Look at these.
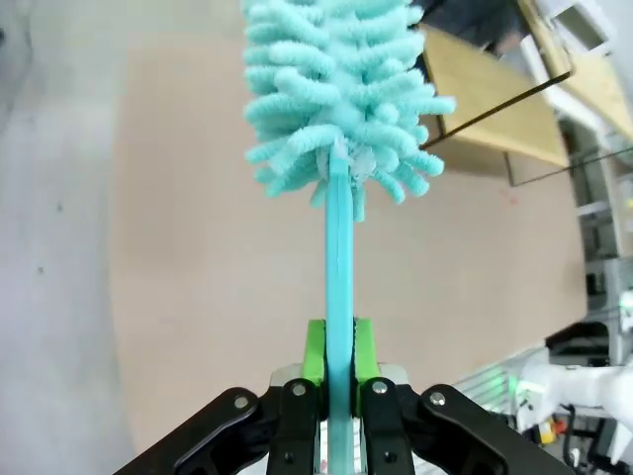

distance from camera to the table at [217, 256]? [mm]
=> 451
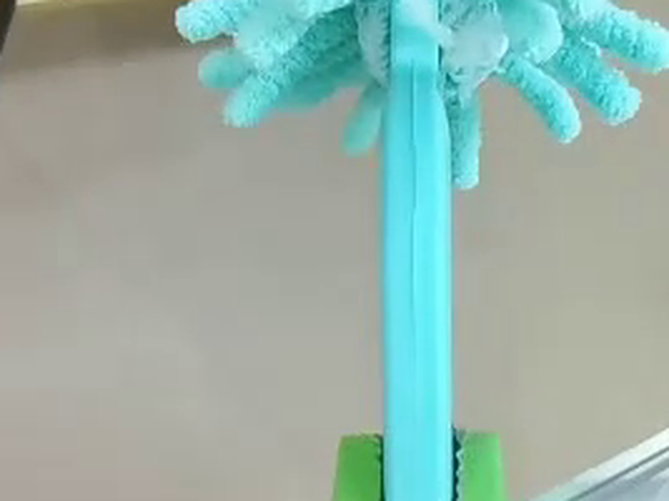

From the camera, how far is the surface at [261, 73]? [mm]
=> 148
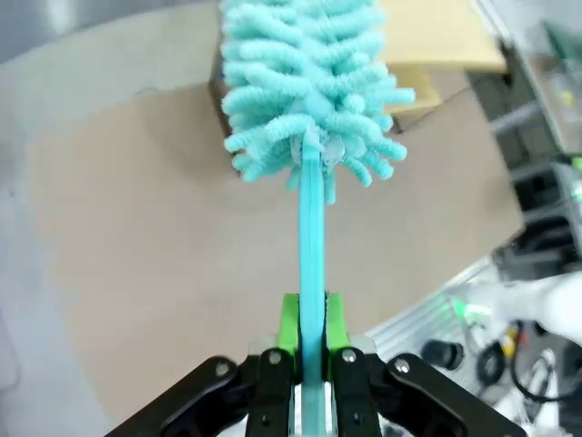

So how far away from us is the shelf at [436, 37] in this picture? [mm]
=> 375
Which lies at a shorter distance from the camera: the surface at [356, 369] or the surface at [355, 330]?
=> surface at [356, 369]
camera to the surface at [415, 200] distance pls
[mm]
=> 733
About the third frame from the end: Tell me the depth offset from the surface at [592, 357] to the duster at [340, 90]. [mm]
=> -1397
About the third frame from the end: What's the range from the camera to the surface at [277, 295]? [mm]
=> 478
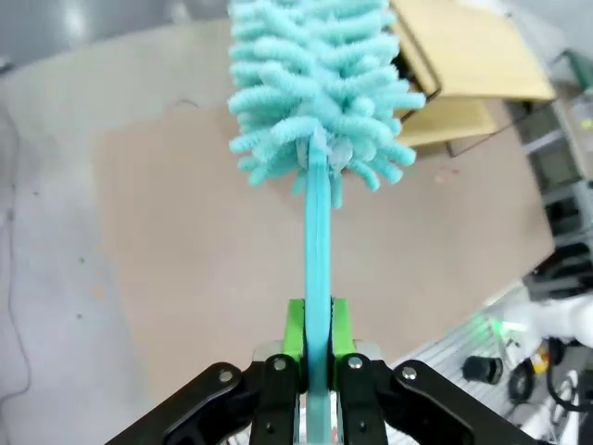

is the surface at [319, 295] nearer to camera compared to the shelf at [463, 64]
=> Yes
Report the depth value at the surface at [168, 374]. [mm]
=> 496
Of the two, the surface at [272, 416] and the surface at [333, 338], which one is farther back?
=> surface at [333, 338]
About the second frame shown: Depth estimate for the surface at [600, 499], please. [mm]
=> 898
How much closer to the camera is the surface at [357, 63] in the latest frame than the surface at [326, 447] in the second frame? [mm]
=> 495
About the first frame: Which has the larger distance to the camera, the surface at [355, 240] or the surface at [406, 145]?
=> surface at [355, 240]
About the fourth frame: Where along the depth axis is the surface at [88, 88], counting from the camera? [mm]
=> 775
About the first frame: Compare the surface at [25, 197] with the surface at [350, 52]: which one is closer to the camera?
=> surface at [350, 52]
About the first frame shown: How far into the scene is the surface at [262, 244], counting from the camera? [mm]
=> 480
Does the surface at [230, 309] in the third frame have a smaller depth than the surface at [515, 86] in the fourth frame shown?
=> No
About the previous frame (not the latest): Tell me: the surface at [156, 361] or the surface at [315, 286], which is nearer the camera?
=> surface at [315, 286]
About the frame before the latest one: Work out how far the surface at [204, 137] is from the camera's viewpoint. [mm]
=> 605
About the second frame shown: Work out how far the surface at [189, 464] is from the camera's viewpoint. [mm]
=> 581
